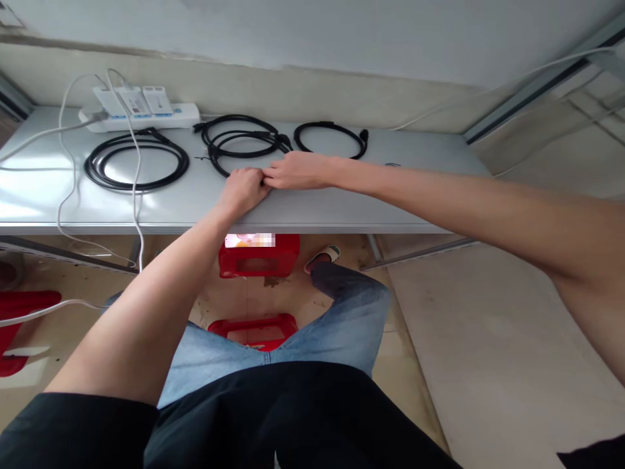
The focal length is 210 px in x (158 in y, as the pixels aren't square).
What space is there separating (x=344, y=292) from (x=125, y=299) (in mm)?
605

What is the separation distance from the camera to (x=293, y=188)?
1.069ft

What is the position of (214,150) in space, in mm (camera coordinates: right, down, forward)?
(-198, -225, 387)

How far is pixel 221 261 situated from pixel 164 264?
0.632 metres

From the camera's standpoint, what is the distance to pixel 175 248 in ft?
0.657

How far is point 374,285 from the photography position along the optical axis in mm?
657

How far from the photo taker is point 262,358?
17.68 inches

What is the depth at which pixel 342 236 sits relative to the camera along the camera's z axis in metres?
1.208

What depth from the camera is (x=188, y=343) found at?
16.77 inches

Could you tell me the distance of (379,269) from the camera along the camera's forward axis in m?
1.204

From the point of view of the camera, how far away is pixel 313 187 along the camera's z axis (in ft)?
1.045

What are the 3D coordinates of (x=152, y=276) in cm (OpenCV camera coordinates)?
(-14.0, 5.0, 16.0)

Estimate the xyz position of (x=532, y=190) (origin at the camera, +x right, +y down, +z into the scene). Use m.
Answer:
(0.158, -0.043, 0.184)

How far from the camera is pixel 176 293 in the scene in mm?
162
